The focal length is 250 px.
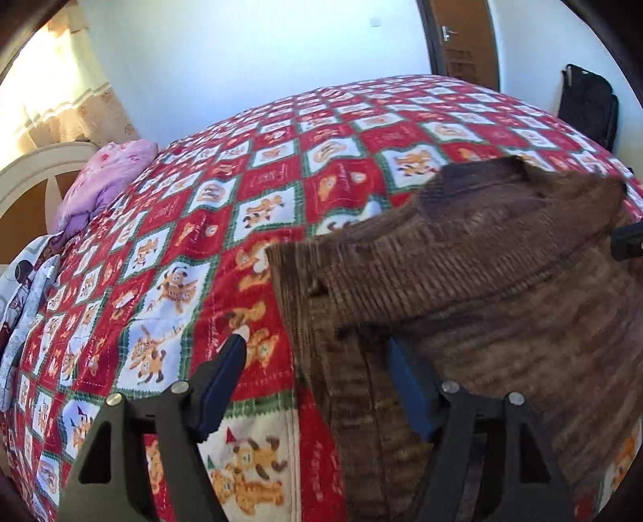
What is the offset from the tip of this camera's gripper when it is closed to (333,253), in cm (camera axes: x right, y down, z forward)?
(1.3, -4.8, 3.1)

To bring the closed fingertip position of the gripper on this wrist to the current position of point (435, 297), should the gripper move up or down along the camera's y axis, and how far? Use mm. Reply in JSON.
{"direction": "up", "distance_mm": 21}

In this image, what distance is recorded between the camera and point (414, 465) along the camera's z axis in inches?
3.03

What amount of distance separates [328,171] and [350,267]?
166mm

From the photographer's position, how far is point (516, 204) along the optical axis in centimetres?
14.4

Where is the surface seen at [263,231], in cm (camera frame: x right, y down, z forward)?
(-4.9, -4.1, 23.4)

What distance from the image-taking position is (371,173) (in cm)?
24.0

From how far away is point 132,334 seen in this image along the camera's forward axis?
0.181 metres

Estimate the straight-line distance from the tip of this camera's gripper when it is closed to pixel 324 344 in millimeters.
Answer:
8

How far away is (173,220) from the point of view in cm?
31.6

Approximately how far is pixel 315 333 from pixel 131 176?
1.008 meters

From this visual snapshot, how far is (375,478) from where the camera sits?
78mm

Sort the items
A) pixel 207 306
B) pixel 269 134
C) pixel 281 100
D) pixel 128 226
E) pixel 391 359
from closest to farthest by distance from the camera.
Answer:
pixel 391 359
pixel 207 306
pixel 128 226
pixel 269 134
pixel 281 100

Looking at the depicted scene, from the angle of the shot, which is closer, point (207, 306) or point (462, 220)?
point (462, 220)

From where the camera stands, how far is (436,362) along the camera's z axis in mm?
104

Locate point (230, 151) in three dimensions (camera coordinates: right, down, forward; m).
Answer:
(-0.184, -0.269, 0.474)

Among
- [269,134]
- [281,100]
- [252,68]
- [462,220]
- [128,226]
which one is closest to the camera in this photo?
[462,220]

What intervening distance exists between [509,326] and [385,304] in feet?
0.248

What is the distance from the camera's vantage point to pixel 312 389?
0.386 ft

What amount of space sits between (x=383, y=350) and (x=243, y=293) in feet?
0.394

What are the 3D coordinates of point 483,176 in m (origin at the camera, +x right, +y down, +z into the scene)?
(0.169, -0.097, 0.189)

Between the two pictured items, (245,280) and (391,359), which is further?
(245,280)

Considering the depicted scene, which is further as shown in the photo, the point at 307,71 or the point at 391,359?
the point at 307,71

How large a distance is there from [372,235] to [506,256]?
99mm

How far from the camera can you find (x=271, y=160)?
1.215 feet

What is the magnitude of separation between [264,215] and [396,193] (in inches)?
5.61

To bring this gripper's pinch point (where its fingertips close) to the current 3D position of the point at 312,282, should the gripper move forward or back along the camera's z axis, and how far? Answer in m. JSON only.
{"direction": "forward", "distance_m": 0.021}
